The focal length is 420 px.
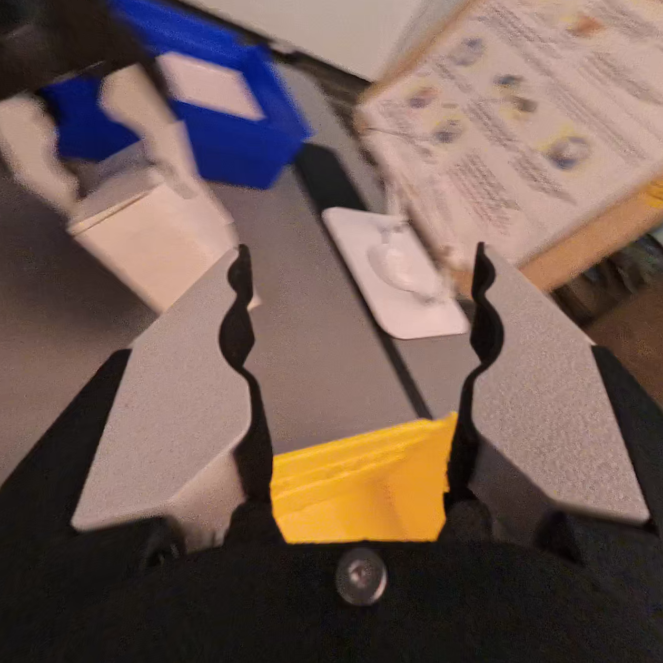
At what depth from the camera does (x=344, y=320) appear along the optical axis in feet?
1.592

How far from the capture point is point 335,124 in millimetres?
789

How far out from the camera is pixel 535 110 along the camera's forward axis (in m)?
0.380

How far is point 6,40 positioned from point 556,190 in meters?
0.388

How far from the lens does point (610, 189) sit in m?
0.336

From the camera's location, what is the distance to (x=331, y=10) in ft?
9.225

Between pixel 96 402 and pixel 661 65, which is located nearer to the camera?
pixel 96 402

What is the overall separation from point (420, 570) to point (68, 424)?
0.063 meters

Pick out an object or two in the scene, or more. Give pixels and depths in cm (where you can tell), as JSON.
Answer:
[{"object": "white mailer box", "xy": [146, 235], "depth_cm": 25.7}, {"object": "blue bin", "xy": [239, 125], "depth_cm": 44.2}, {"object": "yellow bin", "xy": [359, 481]}]

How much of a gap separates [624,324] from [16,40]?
111.87 inches

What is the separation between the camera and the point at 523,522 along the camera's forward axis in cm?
6.8

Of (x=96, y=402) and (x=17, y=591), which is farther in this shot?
(x=96, y=402)

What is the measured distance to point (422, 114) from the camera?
17.95 inches

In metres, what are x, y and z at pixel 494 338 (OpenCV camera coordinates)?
(0.037, 0.001, 0.093)

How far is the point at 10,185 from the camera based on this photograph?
377mm

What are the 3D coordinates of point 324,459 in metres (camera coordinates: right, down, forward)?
(-0.002, 0.076, 0.272)

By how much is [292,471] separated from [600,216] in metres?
0.322
